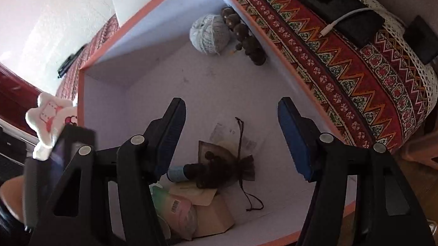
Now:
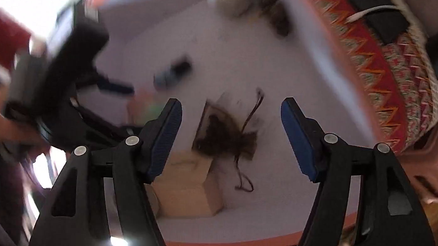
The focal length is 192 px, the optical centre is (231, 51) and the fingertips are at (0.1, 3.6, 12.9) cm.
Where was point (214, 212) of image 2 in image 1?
[226, 229]
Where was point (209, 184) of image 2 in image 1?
[218, 205]
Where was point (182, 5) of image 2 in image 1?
[169, 51]
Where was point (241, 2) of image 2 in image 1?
[219, 38]
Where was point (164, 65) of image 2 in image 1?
[161, 106]
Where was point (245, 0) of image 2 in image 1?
[222, 36]
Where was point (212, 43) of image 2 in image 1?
[199, 80]
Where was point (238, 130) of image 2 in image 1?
[235, 157]
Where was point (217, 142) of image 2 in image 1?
[219, 176]
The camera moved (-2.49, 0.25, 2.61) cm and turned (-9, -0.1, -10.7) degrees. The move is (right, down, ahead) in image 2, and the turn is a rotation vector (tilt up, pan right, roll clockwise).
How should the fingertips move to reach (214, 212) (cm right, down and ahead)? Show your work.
Match in image 1: (226, 229)
Lens distortion: too large to triangulate
Depth by eye ≈ 15.7 cm
Right of the camera ≈ -1.9 cm
Down from the camera ≈ 18.0 cm
Offset = (right, down, depth) - fingertips = (-1.9, 18.0, 15.7) - (0.1, 3.6, 12.9) = (-2.0, 14.4, 2.8) cm
Between the fingers? no
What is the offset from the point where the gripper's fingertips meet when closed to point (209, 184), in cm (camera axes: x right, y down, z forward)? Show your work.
Match in image 1: (218, 205)
Lens distortion: too large to triangulate
Depth by eye ≈ 17.4 cm
Right of the camera ≈ -2.5 cm
Down from the camera ≈ 14.8 cm
Offset = (right, down, depth) - fingertips = (-2.5, 14.8, 17.4) - (0.1, 3.6, 12.9) = (-2.6, 11.2, 4.5) cm
Between the fingers? no
